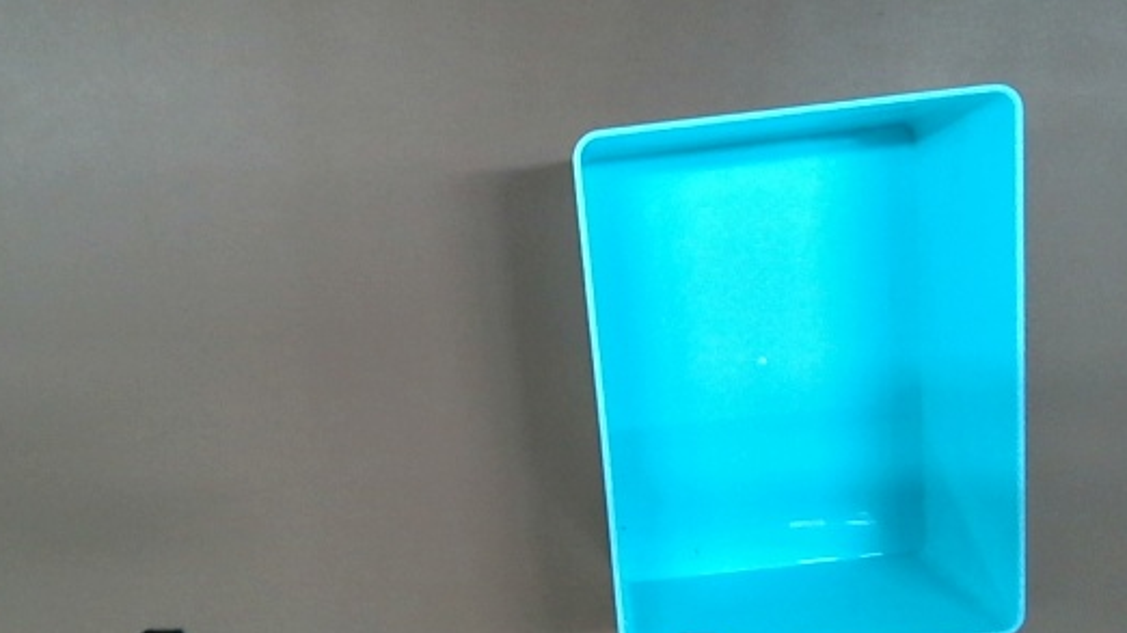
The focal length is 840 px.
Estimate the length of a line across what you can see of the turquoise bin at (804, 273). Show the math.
Real size ≈ 25.1 cm
Edges: (598, 400), (1024, 359)
Apparent size = √((1024 - 598)² + (400 - 359)²) = 428 px
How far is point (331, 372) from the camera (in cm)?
56.9
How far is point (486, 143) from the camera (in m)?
0.54
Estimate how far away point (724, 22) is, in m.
0.53
